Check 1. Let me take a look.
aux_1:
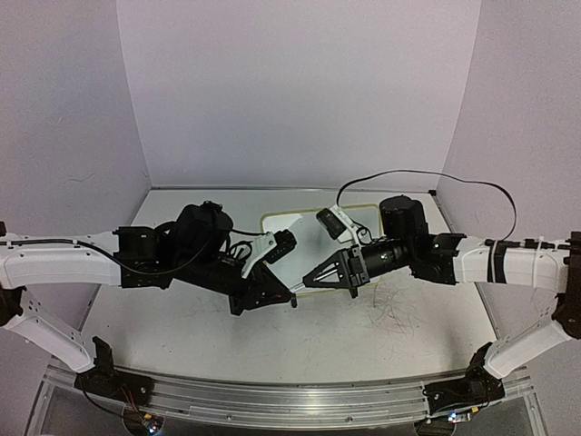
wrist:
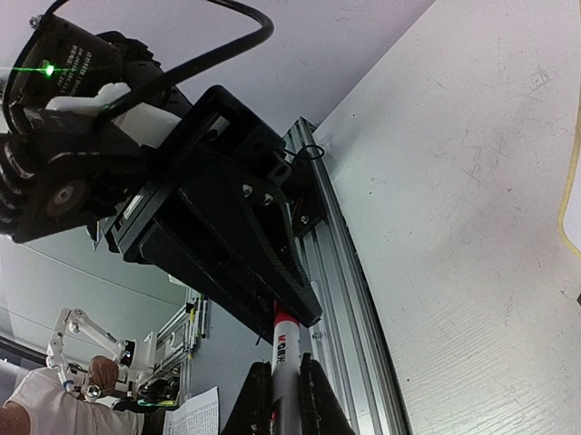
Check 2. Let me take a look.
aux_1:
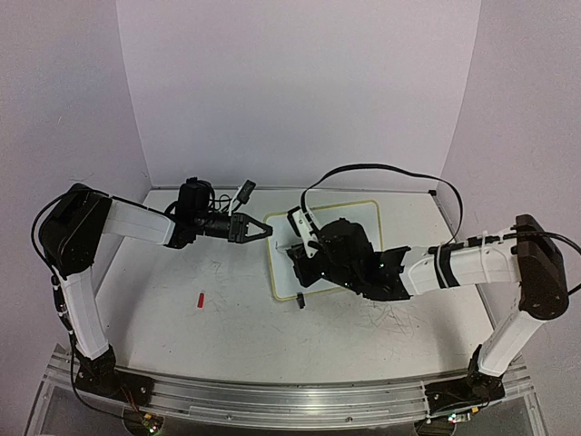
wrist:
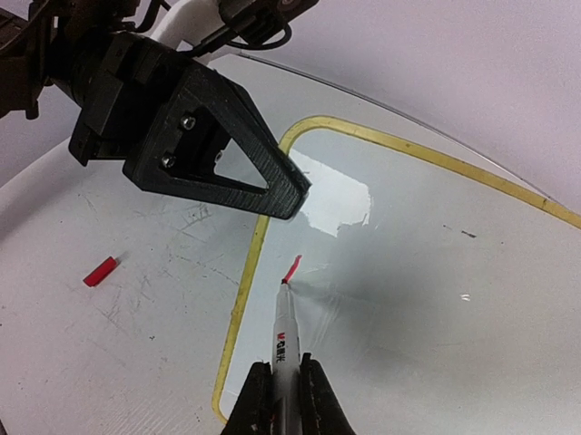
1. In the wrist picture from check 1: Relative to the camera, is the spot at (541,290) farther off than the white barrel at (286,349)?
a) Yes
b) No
a
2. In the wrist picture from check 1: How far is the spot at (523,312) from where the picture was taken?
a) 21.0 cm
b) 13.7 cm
a
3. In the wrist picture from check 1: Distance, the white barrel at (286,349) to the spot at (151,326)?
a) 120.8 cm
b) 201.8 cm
b
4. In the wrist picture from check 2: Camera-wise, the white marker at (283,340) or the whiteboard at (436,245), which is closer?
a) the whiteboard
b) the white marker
b
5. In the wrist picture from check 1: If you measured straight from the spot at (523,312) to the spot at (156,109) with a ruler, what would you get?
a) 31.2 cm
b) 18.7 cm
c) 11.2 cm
a
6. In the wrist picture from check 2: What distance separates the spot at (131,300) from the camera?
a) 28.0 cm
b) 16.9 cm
a
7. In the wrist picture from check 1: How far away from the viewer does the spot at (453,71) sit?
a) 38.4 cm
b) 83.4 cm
a
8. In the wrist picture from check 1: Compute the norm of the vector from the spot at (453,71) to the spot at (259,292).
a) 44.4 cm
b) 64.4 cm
a
